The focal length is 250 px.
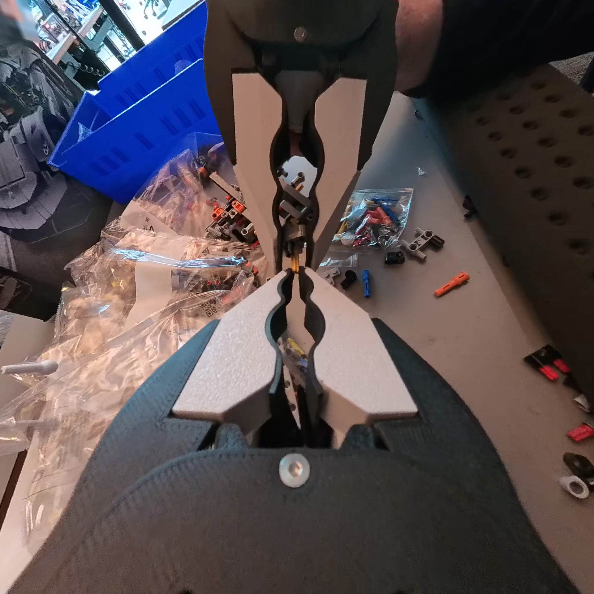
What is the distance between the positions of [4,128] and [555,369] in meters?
0.645

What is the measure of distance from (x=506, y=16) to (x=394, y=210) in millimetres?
148

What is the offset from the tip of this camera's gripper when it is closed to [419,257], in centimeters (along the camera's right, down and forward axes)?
(9.7, -1.6, 4.7)

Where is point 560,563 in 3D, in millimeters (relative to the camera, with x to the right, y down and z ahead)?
(125, 126, 118)

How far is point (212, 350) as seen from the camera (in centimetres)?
8.1

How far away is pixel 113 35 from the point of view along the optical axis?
276.9cm

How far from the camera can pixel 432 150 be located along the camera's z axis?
239mm

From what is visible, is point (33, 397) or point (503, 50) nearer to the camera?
point (503, 50)

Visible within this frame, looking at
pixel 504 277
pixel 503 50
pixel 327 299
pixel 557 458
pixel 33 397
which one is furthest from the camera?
pixel 33 397

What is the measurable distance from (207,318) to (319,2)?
21.6 centimetres

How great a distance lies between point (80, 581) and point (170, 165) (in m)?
0.378

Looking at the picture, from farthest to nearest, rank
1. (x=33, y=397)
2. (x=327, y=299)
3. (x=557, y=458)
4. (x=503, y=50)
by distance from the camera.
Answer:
(x=33, y=397) > (x=503, y=50) > (x=557, y=458) > (x=327, y=299)

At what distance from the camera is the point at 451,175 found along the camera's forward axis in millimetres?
221

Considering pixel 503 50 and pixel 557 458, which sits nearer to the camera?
pixel 557 458

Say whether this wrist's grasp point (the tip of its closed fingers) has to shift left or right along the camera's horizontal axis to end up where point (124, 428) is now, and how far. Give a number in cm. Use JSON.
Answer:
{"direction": "left", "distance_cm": 4.2}

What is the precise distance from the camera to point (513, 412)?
14.5 centimetres

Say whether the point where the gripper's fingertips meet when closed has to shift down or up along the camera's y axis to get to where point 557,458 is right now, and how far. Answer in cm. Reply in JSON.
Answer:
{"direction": "down", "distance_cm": 10.1}

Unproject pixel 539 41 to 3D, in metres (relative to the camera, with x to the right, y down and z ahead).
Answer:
(0.190, -0.201, 0.196)

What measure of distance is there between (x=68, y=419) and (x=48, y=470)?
0.135 ft

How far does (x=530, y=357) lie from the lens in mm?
147

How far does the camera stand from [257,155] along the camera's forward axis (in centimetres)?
13.0

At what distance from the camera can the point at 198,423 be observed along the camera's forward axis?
0.203ft

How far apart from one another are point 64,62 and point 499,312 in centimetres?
308.2

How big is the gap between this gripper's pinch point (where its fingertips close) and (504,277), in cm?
14.7

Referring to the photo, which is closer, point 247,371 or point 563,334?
point 247,371

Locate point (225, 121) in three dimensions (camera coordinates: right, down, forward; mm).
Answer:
(-36, -89, 126)

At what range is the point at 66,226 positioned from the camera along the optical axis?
1.273 feet
